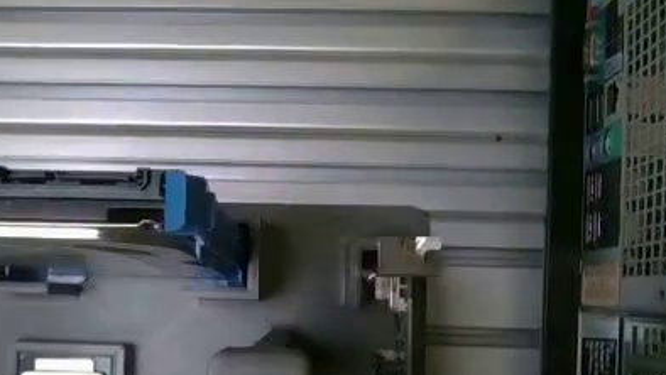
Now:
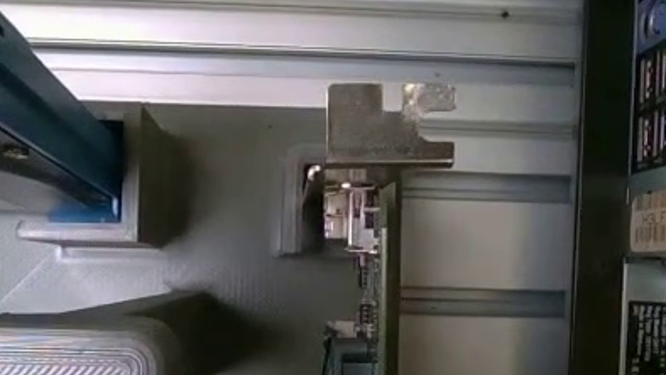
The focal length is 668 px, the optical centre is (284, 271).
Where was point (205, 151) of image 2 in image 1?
[294, 235]
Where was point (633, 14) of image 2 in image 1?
[582, 143]
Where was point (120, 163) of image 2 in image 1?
[247, 250]
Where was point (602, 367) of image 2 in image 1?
out of view
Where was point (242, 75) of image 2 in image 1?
[318, 183]
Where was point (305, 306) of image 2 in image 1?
[361, 339]
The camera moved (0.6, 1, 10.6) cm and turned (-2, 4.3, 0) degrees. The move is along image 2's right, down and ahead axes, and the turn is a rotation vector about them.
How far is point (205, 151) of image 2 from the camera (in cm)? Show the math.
Same point in image 1: (294, 235)
Lens distortion: small
With the camera's turn undone = (294, 235) rotated by (2, -4.3, 0) degrees = (244, 211)
Disparity in y = 211 - 151 = 60 px
Pixels from centre = 211 - 271 = -60 px
Depth = (focal length * move down - pixels from centre * move ahead) / disparity = (668 * 1 - (-60) * 10.6) / 60 = (668 - (-636)) / 60 = 1304 / 60 = 21.7 cm
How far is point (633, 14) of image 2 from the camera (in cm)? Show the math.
Same point in image 1: (582, 143)
Lens distortion: small
With the camera's turn undone = (582, 143) rotated by (2, -4.3, 0) degrees = (526, 123)
Disparity in y = 123 - 14 = 109 px
Pixels from centre = 123 - 271 = -148 px
Depth = (focal length * move down - pixels from centre * move ahead) / disparity = (668 * 1 - (-148) * 10.6) / 109 = (668 - (-1568.8)) / 109 = 2236.8 / 109 = 20.5 cm
